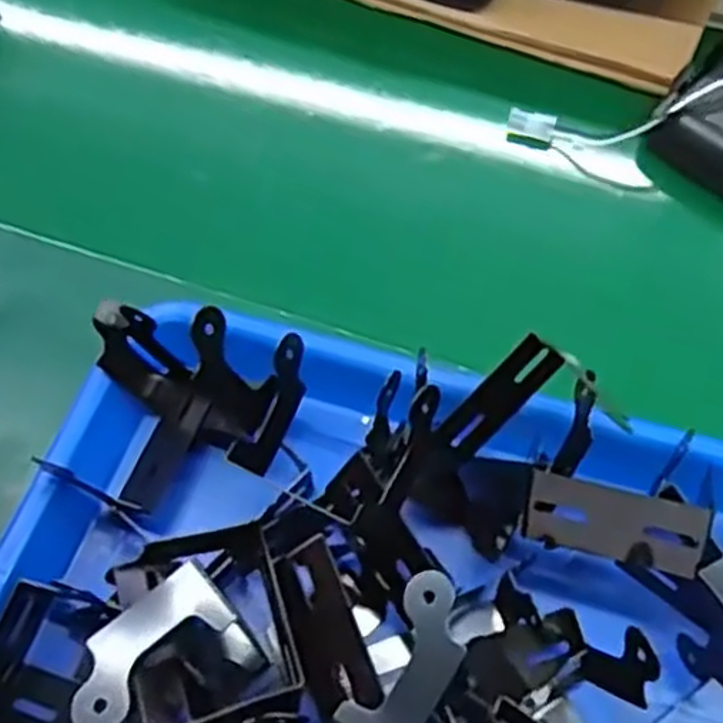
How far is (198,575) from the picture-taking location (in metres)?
0.292

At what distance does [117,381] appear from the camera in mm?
371

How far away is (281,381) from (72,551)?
4.26 inches

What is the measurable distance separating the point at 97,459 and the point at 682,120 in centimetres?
30.8

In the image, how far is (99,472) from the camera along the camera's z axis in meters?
0.367

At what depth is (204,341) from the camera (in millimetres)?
321

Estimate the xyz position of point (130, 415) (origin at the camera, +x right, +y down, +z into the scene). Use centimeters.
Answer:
(-9.6, 2.1, 37.8)

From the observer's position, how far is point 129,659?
279mm

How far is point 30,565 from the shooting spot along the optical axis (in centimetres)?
34.5

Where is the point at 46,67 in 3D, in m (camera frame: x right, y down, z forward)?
(-0.177, -0.167, 0.490)

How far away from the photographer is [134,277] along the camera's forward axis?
1.434 ft

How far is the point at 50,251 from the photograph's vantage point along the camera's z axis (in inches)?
16.87

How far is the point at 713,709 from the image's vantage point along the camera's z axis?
0.320 meters

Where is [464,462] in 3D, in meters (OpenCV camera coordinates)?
(0.041, 0.038, 0.352)
